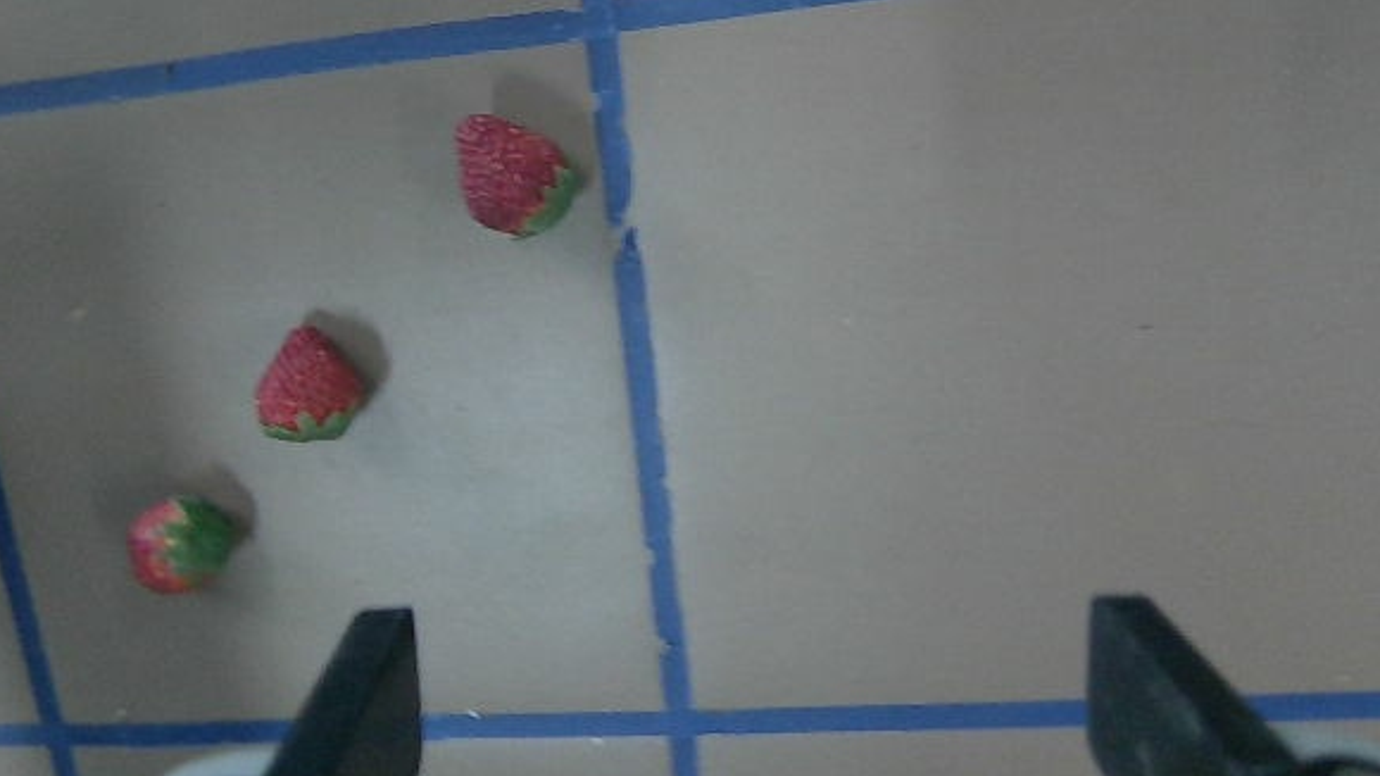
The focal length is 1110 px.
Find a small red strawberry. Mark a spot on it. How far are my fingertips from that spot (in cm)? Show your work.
Where the fingertips would meet: pixel (746, 627), depth ≈ 16.0 cm
Small red strawberry: pixel (519, 179), depth ≈ 31.2 cm
Ahead = object depth - fingertip depth = 31.2 - 16.0 = 15.2 cm
Right of the fingertips ≈ -5.2 cm
Down from the fingertips ≈ -7.2 cm
Distance = √(ahead² + right² + down²) = √(15.2² + (-5.2)² + (-7.2)²) = 17.6 cm
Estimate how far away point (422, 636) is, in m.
0.383
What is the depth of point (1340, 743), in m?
0.348
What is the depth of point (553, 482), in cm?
36.3
